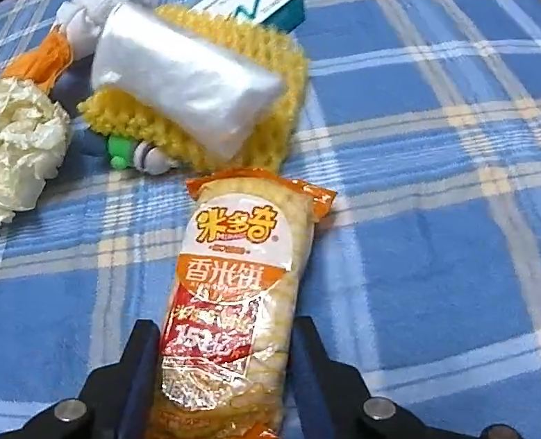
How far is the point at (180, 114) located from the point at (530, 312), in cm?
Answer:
13.8
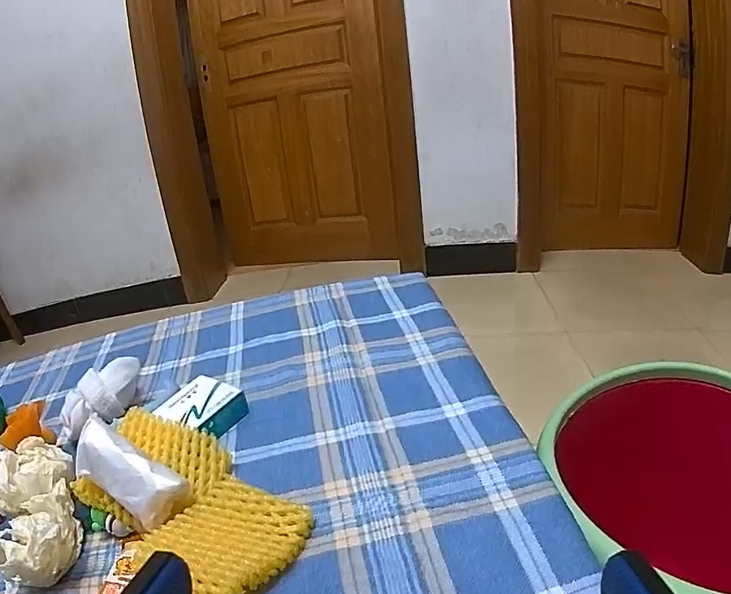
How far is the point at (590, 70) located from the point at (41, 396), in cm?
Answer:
209.6
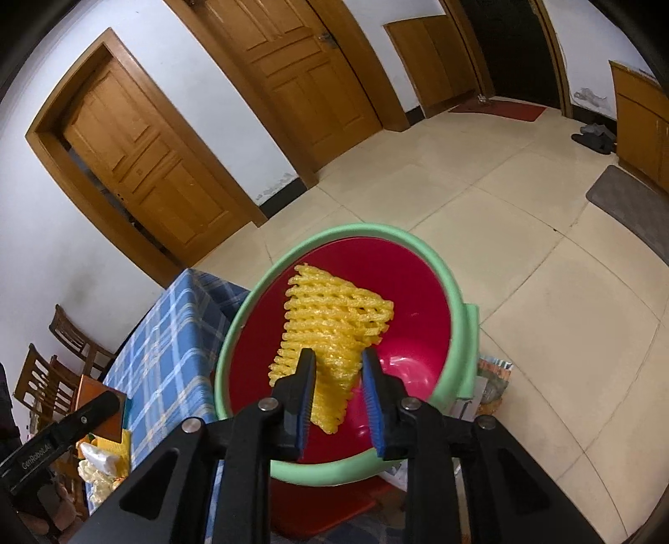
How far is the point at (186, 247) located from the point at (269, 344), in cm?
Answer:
201.1
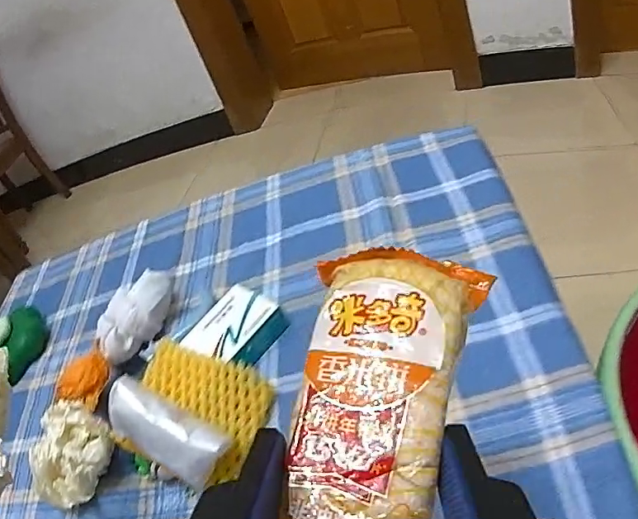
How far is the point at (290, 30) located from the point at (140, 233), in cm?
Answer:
175.2
